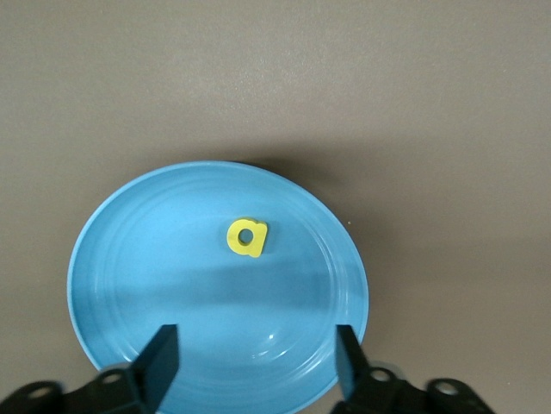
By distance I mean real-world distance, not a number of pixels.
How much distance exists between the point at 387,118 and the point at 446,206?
7.3cm

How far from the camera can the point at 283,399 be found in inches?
9.55

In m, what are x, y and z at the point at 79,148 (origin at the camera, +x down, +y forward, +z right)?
(-0.040, 0.215, -0.129)

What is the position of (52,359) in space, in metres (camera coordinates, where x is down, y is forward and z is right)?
(0.115, 0.256, -0.175)

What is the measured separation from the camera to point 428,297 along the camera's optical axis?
0.245m

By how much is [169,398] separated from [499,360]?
0.842 feet

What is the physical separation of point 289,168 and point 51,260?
0.595 ft

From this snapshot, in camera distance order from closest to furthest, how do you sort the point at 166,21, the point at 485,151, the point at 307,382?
the point at 166,21
the point at 485,151
the point at 307,382

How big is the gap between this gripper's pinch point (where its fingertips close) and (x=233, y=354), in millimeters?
101

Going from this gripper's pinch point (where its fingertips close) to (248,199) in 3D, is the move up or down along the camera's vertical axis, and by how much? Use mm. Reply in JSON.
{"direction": "up", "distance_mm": 69}

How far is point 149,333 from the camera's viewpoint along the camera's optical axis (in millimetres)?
244

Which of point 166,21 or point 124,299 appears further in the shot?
point 124,299

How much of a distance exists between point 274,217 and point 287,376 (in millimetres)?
121

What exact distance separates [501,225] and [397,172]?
8.5 cm

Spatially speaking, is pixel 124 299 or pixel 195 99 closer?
pixel 195 99

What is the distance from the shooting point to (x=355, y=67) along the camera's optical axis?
0.669ft

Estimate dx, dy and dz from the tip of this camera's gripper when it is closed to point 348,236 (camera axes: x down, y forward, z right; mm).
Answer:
(-46, 39, 53)

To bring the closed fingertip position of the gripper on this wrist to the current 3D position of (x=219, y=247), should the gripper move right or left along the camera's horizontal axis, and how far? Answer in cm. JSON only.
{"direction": "left", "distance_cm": 3.0}

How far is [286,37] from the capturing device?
19.9 cm

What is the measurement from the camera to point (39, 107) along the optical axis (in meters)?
0.208

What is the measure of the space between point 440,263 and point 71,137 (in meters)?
0.265

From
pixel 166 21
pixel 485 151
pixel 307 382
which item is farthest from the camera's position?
pixel 307 382

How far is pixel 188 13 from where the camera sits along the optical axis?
19.5cm

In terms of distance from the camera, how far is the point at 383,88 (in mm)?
207

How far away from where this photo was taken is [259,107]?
21.0 cm

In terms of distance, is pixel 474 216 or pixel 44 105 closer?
pixel 44 105

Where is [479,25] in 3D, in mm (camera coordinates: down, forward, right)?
(-111, 198, 121)
